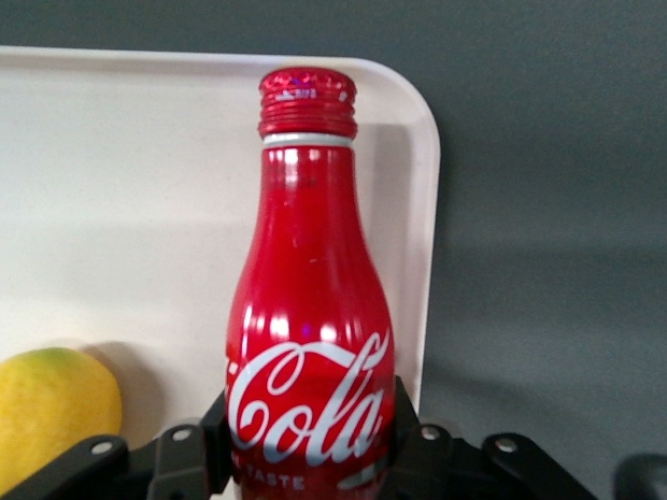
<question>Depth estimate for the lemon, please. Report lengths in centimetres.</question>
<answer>14.7</answer>
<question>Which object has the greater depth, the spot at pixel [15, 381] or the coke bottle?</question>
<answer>spot at pixel [15, 381]</answer>
